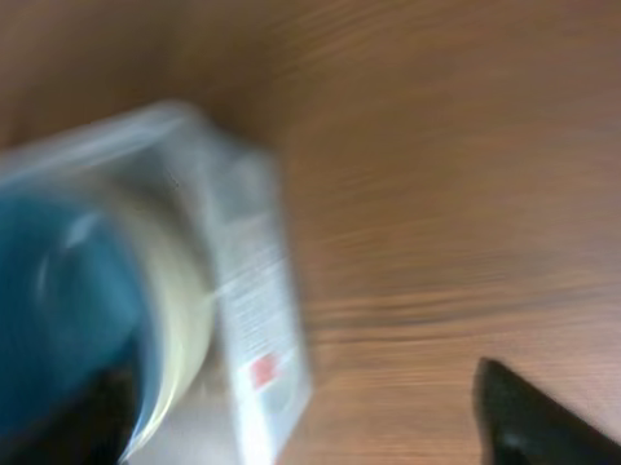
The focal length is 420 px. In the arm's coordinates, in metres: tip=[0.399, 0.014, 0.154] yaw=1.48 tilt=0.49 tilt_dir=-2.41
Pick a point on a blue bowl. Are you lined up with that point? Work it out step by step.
Blue bowl: at (45, 315)
Going straight down, the gripper lands at: (398, 264)
Gap right in the image ≈ -0.247 m
Gap up in the image ≈ -0.051 m
Image right, in the arm's axes = (cos(yaw), sin(yaw)) = (cos(1.48), sin(1.48)) = (0.091, 0.996)
Image up, in the arm's axes = (-sin(yaw), cos(yaw)) = (-0.996, 0.091)
Move = gap right × image right + gap up × image up = -0.247 × (0.091, 0.996) + (-0.051) × (-0.996, 0.091) = (0.028, -0.251) m
Target = tip + move = (0.399, 0.014) + (0.028, -0.251) = (0.427, -0.237) m
Distance to move = √(0.028² + (-0.251)²) = 0.253 m
Lined up (within 0.02 m)? 0.253 ≥ 0.02, so no
